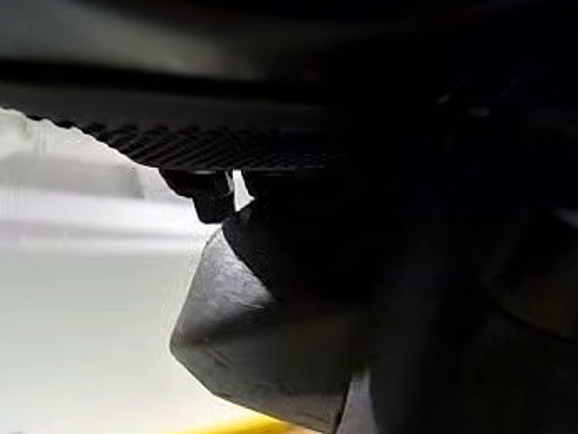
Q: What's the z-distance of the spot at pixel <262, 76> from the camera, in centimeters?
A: 6.4cm.
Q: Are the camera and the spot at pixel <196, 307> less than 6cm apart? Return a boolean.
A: False
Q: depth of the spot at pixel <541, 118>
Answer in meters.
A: 0.059m.
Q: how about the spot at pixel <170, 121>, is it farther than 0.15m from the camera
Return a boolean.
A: False
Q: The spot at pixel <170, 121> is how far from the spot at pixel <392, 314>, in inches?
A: 1.6in.
